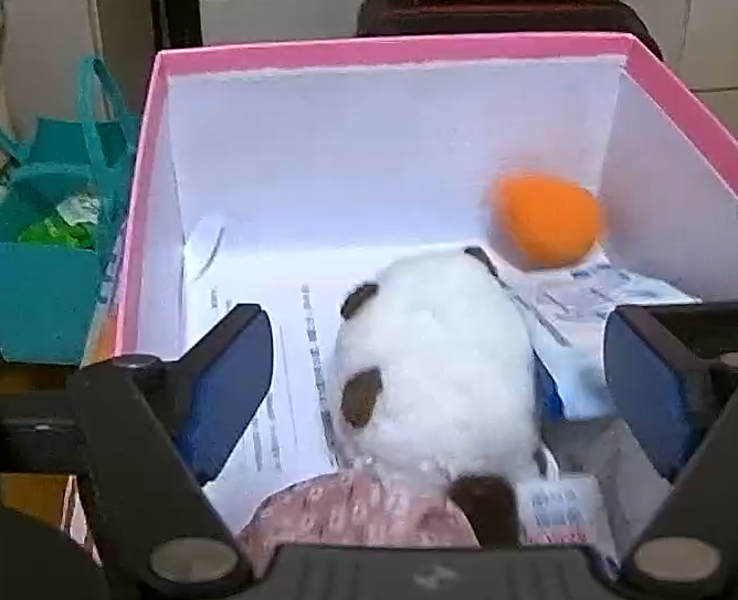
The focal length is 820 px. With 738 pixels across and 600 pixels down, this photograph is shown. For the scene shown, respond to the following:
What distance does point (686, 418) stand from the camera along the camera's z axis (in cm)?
11.0

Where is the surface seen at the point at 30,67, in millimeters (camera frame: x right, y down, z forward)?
(-526, -334, 1156)

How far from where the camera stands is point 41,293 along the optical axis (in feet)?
2.938

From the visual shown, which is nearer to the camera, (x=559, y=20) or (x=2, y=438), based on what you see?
(x=2, y=438)

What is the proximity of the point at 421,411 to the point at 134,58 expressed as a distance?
3.727 ft

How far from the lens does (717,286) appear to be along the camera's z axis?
288 millimetres

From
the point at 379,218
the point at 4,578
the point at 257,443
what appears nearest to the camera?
the point at 4,578

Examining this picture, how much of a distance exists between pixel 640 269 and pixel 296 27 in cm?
80.2

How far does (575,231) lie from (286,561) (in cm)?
31.1

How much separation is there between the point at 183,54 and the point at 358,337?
13.5cm

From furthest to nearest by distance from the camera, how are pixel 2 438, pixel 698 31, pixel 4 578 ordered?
pixel 698 31 → pixel 2 438 → pixel 4 578

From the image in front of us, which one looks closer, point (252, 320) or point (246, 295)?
point (252, 320)

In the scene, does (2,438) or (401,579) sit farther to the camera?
(2,438)

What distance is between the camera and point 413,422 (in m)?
0.250

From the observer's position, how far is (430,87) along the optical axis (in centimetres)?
33.4

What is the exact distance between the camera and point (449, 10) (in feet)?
2.963

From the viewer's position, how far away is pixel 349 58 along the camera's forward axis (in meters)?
0.320

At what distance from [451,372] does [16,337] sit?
2.726 ft

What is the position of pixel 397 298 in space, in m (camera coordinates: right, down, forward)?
(0.009, 0.000, 0.265)

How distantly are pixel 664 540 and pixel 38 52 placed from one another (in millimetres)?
1257

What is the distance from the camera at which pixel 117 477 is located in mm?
79

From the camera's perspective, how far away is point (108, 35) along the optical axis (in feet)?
3.793

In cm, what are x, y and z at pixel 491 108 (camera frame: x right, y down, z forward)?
(5.2, -8.2, 34.5)
